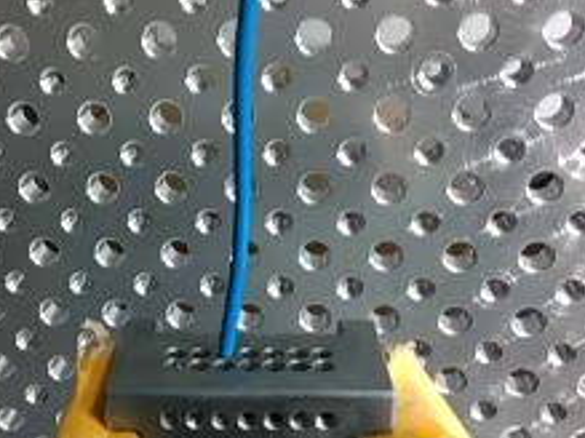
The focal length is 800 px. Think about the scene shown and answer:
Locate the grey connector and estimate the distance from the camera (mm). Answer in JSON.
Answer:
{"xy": [249, 388], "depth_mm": 112}

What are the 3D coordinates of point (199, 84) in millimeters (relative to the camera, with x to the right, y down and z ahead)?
(-25, -36, 216)

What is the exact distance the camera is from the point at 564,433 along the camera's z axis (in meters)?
0.246

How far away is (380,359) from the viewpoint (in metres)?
0.120

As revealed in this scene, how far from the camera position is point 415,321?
23.5 centimetres

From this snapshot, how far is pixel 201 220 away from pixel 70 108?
0.048m

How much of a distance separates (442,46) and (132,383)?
0.130 metres

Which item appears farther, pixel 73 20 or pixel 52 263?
pixel 52 263

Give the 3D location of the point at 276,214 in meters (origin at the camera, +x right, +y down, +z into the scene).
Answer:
(-0.005, -0.001, 0.230)

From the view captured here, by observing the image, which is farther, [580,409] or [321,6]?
[580,409]

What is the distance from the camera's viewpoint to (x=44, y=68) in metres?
0.215

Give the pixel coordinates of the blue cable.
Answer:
[241, 137]

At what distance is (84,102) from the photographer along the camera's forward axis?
217 millimetres

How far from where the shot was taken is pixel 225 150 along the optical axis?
0.722ft

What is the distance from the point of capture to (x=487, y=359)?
0.240 meters

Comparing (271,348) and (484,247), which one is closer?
(271,348)

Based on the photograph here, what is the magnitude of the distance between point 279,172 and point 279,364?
10.9 cm

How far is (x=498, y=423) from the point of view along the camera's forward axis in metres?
0.246

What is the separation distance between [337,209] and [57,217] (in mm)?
81
